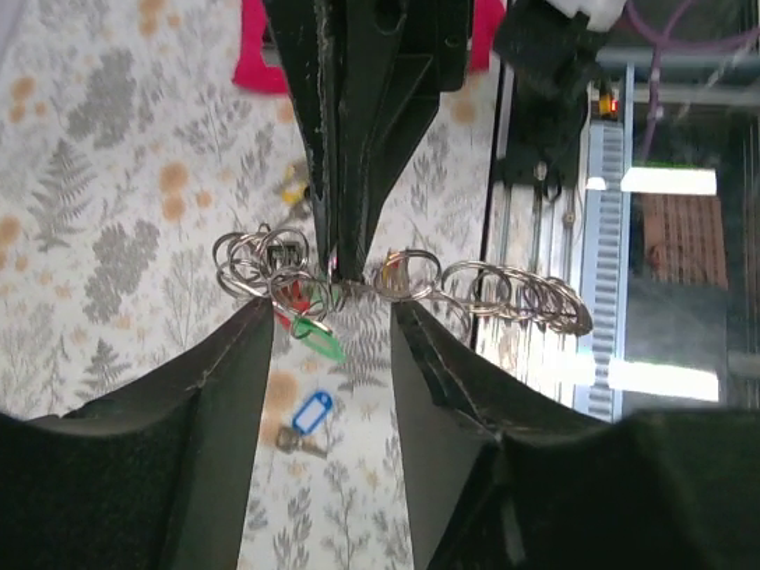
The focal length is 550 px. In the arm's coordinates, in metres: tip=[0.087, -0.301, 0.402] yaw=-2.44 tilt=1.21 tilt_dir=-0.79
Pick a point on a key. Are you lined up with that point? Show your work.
Key: at (289, 440)
Spot straight below the gripper: (422, 390)
Error right in the picture: about -0.131 m
Error up in the picture: about -0.045 m
Picture right, in the arm's axes = (cos(yaw), sin(yaw)) = (cos(-2.44), sin(-2.44)) = (-0.764, -0.645)
Picture up, in the arm's axes = (-sin(yaw), cos(yaw)) = (0.645, -0.764)
Move = error right * picture right + error up * picture up = -0.131 * (-0.764, -0.645) + (-0.045) * (0.645, -0.764) = (0.071, 0.119) m
New position = tip + move = (0.087, -0.301) + (0.071, 0.119) = (0.158, -0.182) m
Length of the move = sqrt(0.071^2 + 0.119^2) = 0.139 m
Lined up (within 0.02 m)? 0.139 >= 0.02, so no
